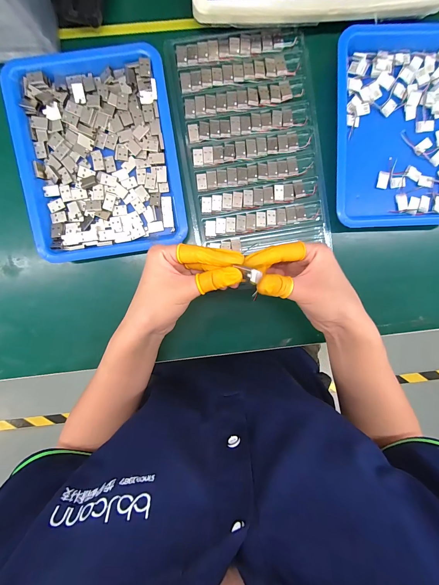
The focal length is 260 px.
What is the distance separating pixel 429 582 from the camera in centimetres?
14.5

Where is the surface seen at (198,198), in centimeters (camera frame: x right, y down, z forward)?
(-2.5, -11.4, 31.6)

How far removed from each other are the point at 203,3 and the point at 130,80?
10.6 centimetres

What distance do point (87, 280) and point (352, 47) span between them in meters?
0.417

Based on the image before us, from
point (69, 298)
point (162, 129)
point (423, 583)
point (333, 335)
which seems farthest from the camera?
point (69, 298)

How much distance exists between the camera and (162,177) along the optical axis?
1.013 feet

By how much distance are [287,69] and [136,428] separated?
424mm

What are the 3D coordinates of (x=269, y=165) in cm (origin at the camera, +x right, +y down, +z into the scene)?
(6.1, -15.3, 31.5)

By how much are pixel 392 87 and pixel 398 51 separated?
0.038 m

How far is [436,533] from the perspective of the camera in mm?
172

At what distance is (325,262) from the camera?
0.816 ft

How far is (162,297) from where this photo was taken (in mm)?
241

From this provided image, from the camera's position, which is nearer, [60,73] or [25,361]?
[60,73]

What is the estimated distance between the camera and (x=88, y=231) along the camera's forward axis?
12.15 inches

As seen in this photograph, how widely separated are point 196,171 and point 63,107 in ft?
0.537

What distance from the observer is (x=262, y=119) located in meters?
0.309

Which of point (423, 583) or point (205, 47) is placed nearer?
point (423, 583)

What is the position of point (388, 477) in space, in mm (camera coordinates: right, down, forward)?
(136, 148, 209)

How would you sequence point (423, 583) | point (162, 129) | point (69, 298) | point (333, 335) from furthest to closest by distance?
point (69, 298) → point (162, 129) → point (333, 335) → point (423, 583)

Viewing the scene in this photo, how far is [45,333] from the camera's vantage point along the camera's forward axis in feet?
1.108

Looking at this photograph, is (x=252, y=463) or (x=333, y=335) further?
(x=333, y=335)

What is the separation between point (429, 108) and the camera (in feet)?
1.026

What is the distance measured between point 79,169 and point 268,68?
0.814ft
